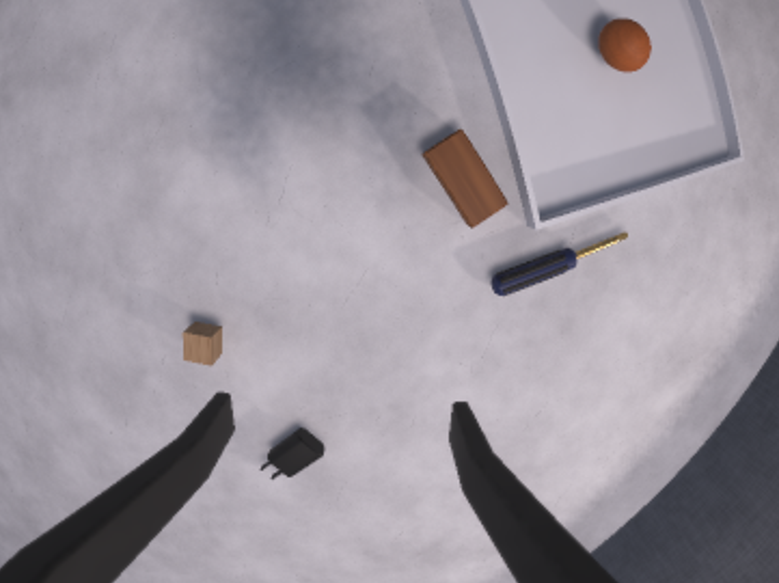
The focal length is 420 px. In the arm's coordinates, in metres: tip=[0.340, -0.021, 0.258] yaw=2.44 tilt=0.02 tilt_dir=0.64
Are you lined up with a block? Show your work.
Block: at (465, 178)
Where the gripper would land: (361, 280)
Error right in the picture: about 0.066 m
Error up in the picture: about 0.073 m
Picture right, in the arm's axes = (cos(yaw), sin(yaw)) = (cos(2.44), sin(2.44)) = (-0.764, 0.645)
Picture up, in the arm's axes = (-sin(yaw), cos(yaw)) = (-0.645, -0.764)
Move = error right * picture right + error up * picture up = 0.066 * (-0.764, 0.645) + 0.073 * (-0.645, -0.764) = (-0.098, -0.013) m
Target = tip + move = (0.340, -0.021) + (-0.098, -0.013) = (0.242, -0.034) m
Distance to move = sqrt((-0.098)^2 + (-0.013)^2) = 0.099 m
Lined up (within 0.02 m)? 0.099 >= 0.02, so no
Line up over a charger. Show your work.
Charger: at (294, 454)
Where the gripper would land: (361, 280)
Error right in the picture: about -0.050 m
Error up in the picture: about -0.142 m
Picture right, in the arm's axes = (cos(yaw), sin(yaw)) = (cos(2.44), sin(2.44)) = (-0.764, 0.645)
Picture up, in the arm's axes = (-sin(yaw), cos(yaw)) = (-0.645, -0.764)
Move = error right * picture right + error up * picture up = -0.050 * (-0.764, 0.645) + (-0.142) * (-0.645, -0.764) = (0.130, 0.076) m
Target = tip + move = (0.340, -0.021) + (0.130, 0.076) = (0.470, 0.055) m
Distance to move = sqrt(0.130^2 + 0.076^2) = 0.151 m
Lined up before moving (within 0.02 m)? 0.151 >= 0.02, so no
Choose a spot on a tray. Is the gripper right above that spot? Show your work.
Tray: at (555, 61)
Where the gripper would land: (361, 280)
Error right in the picture: about 0.136 m
Error up in the picture: about 0.161 m
Picture right, in the arm's axes = (cos(yaw), sin(yaw)) = (cos(2.44), sin(2.44)) = (-0.764, 0.645)
Picture up, in the arm's axes = (-sin(yaw), cos(yaw)) = (-0.645, -0.764)
Move = error right * picture right + error up * picture up = 0.136 * (-0.764, 0.645) + 0.161 * (-0.645, -0.764) = (-0.208, -0.035) m
Target = tip + move = (0.340, -0.021) + (-0.208, -0.035) = (0.132, -0.056) m
Distance to move = sqrt((-0.208)^2 + (-0.035)^2) = 0.211 m
Lined up (within 0.02 m)? 0.211 >= 0.02, so no
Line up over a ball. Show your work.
Ball: at (624, 44)
Where the gripper would land: (361, 280)
Error right in the picture: about 0.175 m
Error up in the picture: about 0.171 m
Picture right, in the arm's axes = (cos(yaw), sin(yaw)) = (cos(2.44), sin(2.44)) = (-0.764, 0.645)
Picture up, in the arm's axes = (-sin(yaw), cos(yaw)) = (-0.645, -0.764)
Move = error right * picture right + error up * picture up = 0.175 * (-0.764, 0.645) + 0.171 * (-0.645, -0.764) = (-0.244, -0.018) m
Target = tip + move = (0.340, -0.021) + (-0.244, -0.018) = (0.096, -0.039) m
Distance to move = sqrt((-0.244)^2 + (-0.018)^2) = 0.245 m
Lined up before moving (within 0.02 m)? 0.245 >= 0.02, so no
